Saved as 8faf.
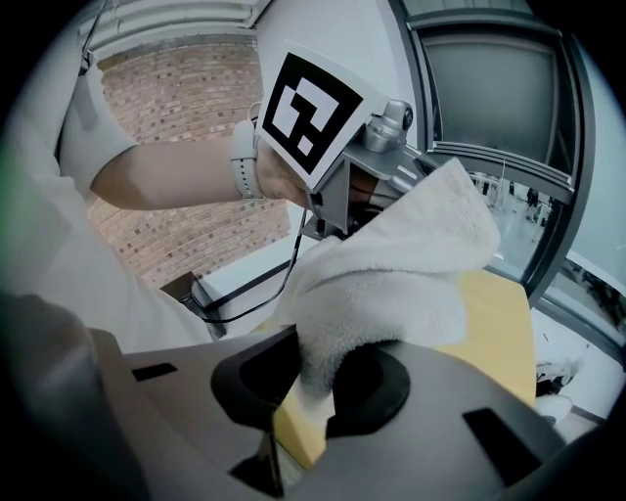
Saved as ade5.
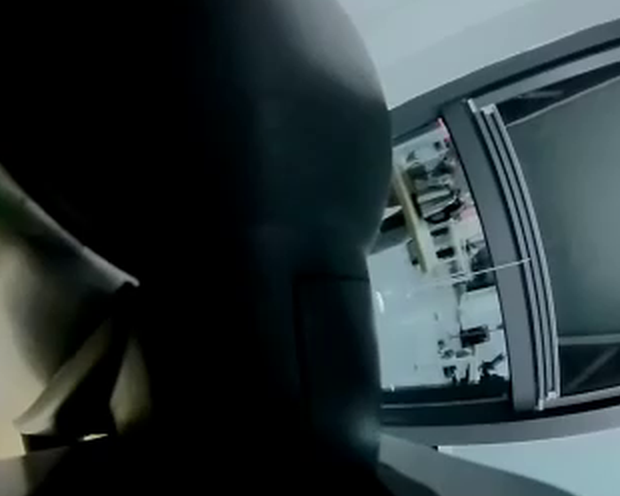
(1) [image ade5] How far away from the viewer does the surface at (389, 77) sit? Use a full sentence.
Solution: The camera is separated from the surface at (389, 77) by 61.3cm.
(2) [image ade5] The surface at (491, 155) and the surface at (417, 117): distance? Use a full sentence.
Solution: Measured point to point, the surface at (491, 155) and the surface at (417, 117) are 21.1cm apart.
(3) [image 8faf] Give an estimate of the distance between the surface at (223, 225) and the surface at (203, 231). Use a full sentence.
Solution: In the real scene, the surface at (223, 225) and the surface at (203, 231) are separated by 17.1cm, point to point.
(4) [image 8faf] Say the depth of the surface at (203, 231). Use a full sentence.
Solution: The camera sees the surface at (203, 231) at a depth of 105.3cm.
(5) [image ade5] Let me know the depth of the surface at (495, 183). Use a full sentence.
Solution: Measured from the camera, the surface at (495, 183) is 74.3cm away.
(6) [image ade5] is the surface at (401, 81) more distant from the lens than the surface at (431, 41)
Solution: yes
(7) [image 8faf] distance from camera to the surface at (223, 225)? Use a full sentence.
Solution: The depth of the surface at (223, 225) is 114.9cm.
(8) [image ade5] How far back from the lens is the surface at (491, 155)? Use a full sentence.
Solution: The z-distance from the camera to the surface at (491, 155) is 73.5cm.
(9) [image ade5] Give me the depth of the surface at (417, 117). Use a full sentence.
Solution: Measured from the camera, the surface at (417, 117) is 79.2cm away.
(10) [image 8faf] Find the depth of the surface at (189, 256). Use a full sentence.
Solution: Looking through the camera, the surface at (189, 256) is about 102.0cm away.
